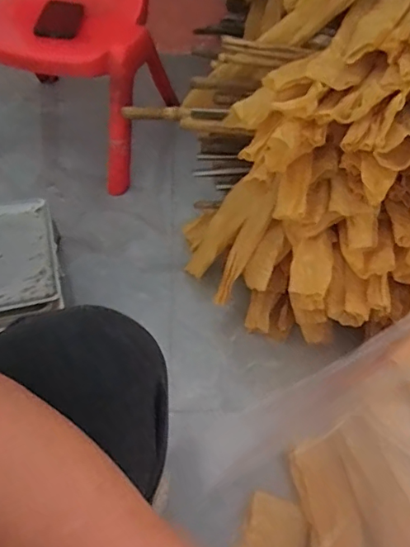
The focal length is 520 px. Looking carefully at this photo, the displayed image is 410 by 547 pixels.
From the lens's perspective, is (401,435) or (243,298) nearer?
(401,435)

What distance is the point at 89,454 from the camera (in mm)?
266

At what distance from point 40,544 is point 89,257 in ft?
2.72

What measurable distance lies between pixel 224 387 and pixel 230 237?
26.8 cm

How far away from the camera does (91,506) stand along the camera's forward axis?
0.25 m

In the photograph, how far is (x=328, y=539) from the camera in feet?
2.25

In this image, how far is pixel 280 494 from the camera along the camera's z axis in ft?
2.37

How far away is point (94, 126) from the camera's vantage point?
1.29 meters

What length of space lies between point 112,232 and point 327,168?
0.49 metres

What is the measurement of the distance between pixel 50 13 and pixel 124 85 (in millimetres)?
216

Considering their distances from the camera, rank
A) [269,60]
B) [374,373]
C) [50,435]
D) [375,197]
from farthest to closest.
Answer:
[269,60]
[374,373]
[375,197]
[50,435]

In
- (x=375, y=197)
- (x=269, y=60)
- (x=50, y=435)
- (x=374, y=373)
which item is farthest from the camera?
(x=269, y=60)

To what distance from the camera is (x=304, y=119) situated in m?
0.73

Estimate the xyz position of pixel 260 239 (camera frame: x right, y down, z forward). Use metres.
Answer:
(0.095, -0.058, 0.878)

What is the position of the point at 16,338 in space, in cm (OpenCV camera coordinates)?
(-13.4, 4.7, 37.6)

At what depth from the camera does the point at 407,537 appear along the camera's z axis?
0.65 metres

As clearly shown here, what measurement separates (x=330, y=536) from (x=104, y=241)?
67.4 centimetres

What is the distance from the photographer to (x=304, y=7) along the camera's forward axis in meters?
0.84

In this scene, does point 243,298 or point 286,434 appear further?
point 243,298

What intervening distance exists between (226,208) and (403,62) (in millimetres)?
391

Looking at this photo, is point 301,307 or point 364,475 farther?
point 301,307

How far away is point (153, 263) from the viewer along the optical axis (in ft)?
3.37

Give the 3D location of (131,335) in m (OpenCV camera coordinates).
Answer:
(-0.054, 0.046, 0.383)
